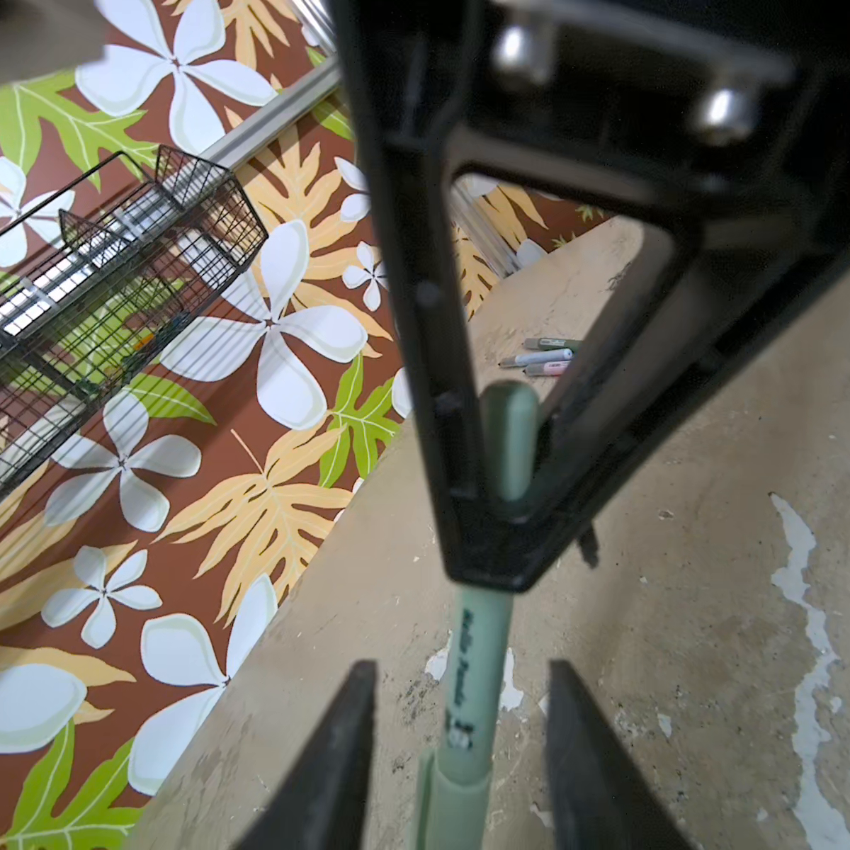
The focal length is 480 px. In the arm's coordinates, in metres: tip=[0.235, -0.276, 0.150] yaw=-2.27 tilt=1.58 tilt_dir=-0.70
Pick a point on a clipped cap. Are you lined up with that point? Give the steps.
Clipped cap: pixel (449, 802)
Where the gripper would land, going straight down: (454, 695)
Gap right in the picture: about -0.012 m
Gap up in the picture: about -0.009 m
Picture right, in the arm's axes = (cos(yaw), sin(yaw)) = (cos(-2.27), sin(-2.27)) = (-0.644, -0.765)
Picture up, in the arm's axes = (-sin(yaw), cos(yaw)) = (0.765, -0.644)
Move = gap right * picture right + gap up * picture up = -0.012 * (-0.644, -0.765) + (-0.009) * (0.765, -0.644) = (0.001, 0.015) m
Target = tip + move = (0.235, -0.276) + (0.001, 0.015) = (0.236, -0.261) m
Distance to move = sqrt(0.001^2 + 0.015^2) = 0.015 m
Lined up (within 0.02 m)? 0.015 < 0.02, so yes
